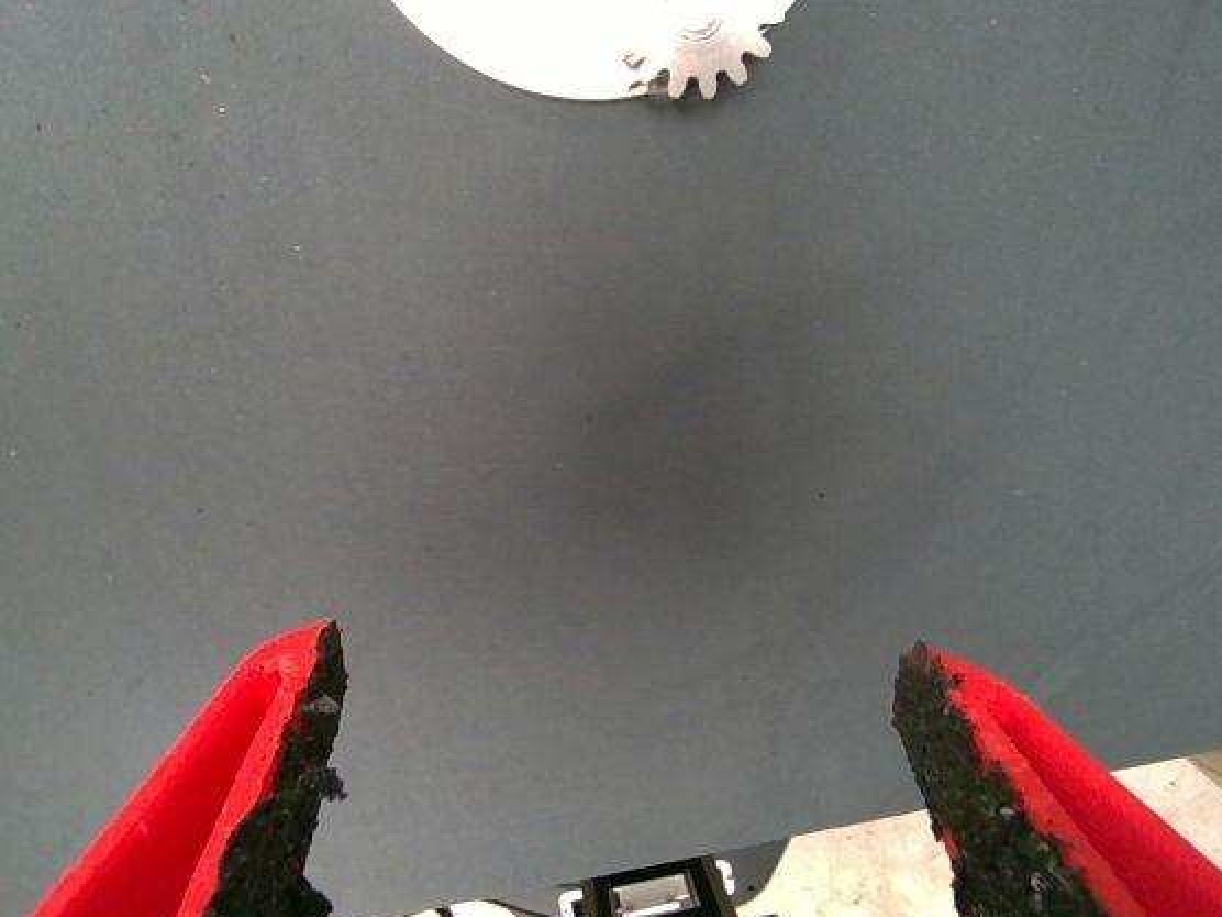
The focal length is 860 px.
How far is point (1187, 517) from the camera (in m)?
0.302
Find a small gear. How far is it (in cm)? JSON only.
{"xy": [706, 45], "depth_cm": 23.3}
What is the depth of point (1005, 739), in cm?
8.1
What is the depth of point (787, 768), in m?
0.326
